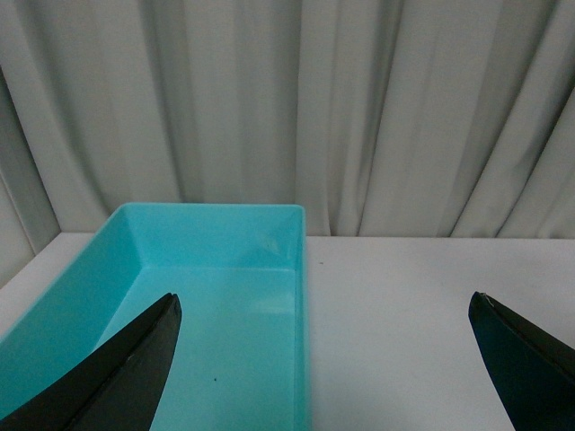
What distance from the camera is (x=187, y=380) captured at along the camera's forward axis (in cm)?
35.4

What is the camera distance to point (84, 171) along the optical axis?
0.52 metres

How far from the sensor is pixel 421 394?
0.35m

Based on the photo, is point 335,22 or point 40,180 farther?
point 40,180

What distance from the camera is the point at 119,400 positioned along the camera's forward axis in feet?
0.23

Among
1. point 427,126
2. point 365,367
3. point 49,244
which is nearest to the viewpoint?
point 365,367

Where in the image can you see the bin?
(207, 235)

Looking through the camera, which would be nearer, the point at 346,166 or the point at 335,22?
the point at 335,22

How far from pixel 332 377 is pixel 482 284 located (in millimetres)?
268

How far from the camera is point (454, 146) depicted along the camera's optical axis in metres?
0.48

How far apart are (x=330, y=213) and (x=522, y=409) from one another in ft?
1.59

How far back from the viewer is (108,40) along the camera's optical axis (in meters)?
0.41

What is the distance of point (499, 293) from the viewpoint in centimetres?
47.9

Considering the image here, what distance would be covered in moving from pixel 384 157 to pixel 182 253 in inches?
12.08

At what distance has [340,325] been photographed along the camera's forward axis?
42.7 centimetres

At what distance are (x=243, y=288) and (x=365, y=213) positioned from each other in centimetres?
22.5

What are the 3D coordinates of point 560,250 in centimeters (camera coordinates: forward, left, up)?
(56.0, -43.0, -4.6)

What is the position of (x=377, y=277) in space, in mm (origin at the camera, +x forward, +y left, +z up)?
(503, -127, -80)
